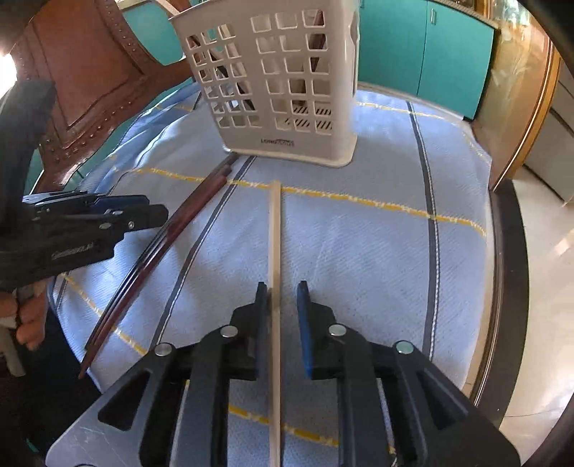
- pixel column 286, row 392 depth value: 9.6 centimeters.
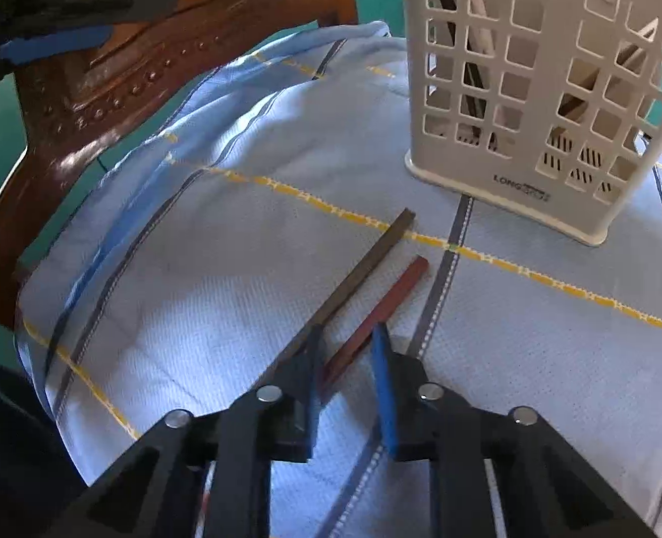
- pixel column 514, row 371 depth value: 10.8 centimeters.
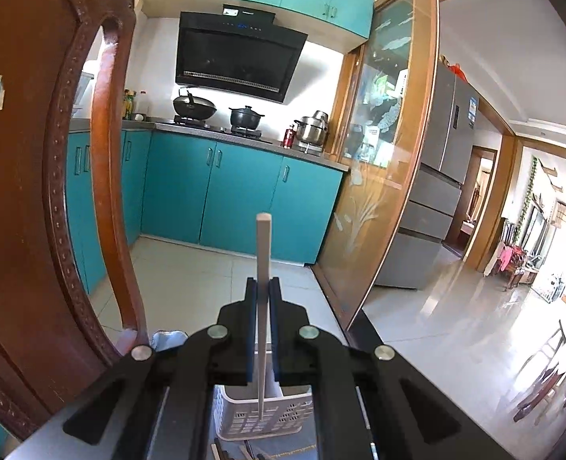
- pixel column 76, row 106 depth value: 54.9 centimeters.
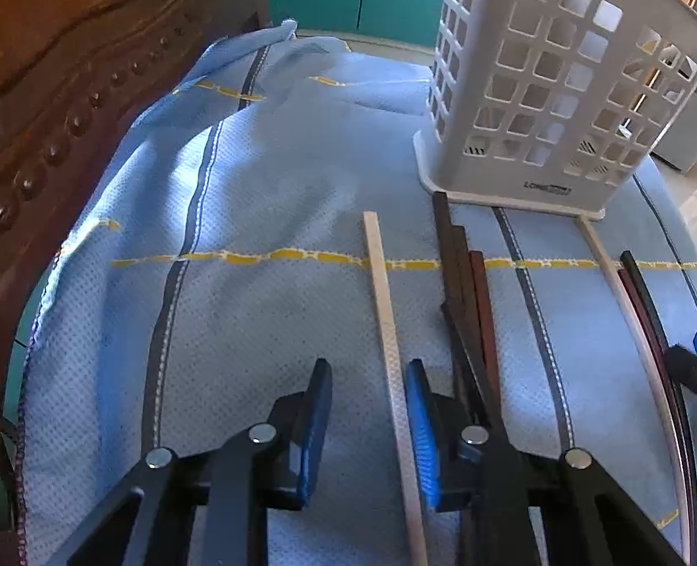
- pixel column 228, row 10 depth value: 15.1 centimeters.
